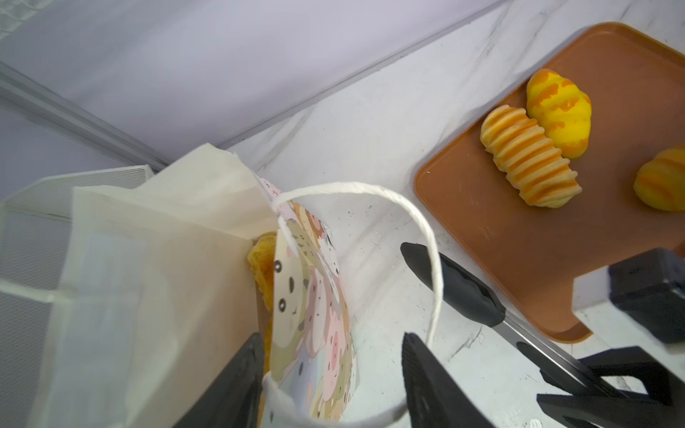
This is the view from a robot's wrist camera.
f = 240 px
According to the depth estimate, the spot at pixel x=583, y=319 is 13.8 cm from the camera.
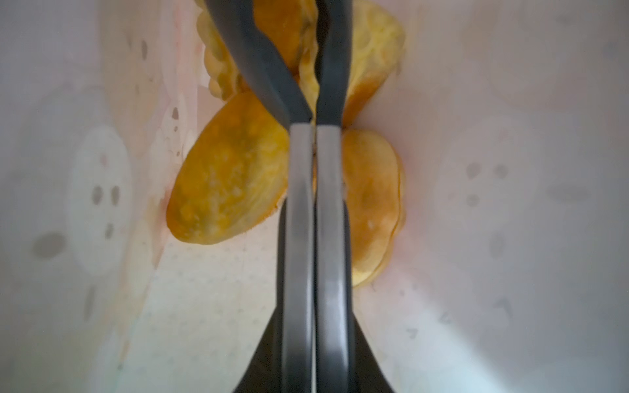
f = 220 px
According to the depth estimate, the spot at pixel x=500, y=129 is 10.9 cm from the camera.
